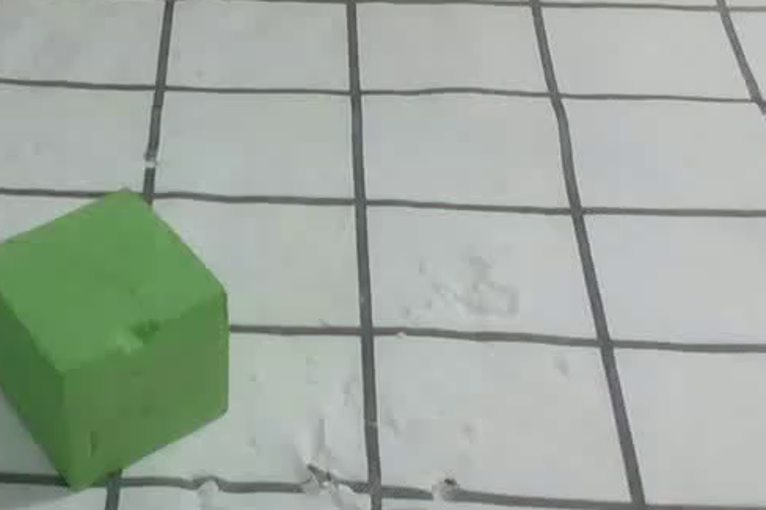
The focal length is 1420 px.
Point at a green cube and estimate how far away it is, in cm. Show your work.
Position in the image: (96, 291)
Edge pixels: (50, 222), (166, 443)
Size in pixels = √((166 − 50)² + (443 − 222)²) = 250 px
True size ≈ 4.6 cm
Distance = focal length × true size ÷ size in pixels = 1420 × 4.6 ÷ 250 = 26.1 cm
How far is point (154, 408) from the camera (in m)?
0.255
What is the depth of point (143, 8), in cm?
36.9
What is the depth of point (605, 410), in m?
0.271
